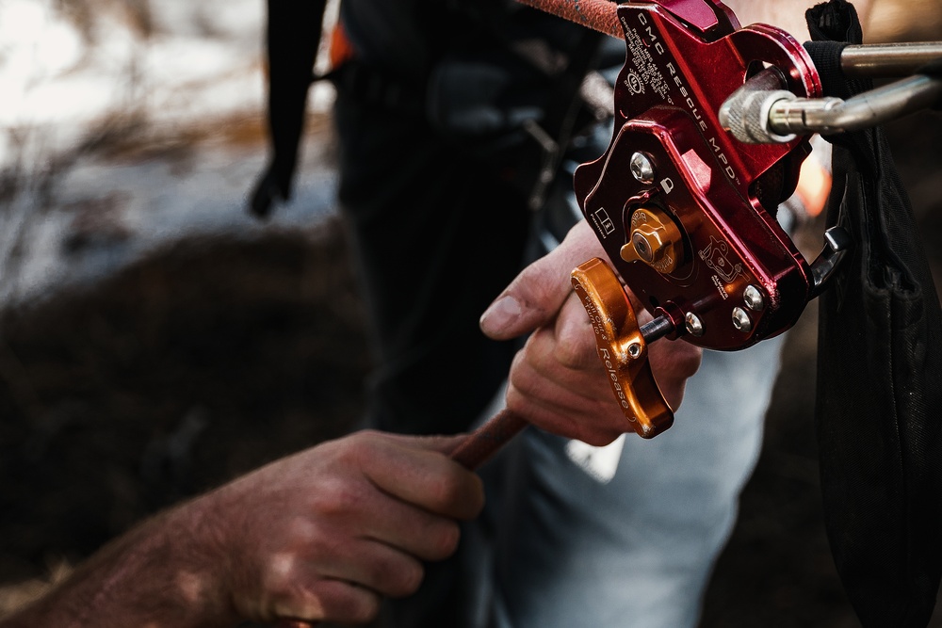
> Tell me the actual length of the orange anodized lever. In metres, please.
0.080 meters
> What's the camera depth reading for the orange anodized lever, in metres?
0.616 meters
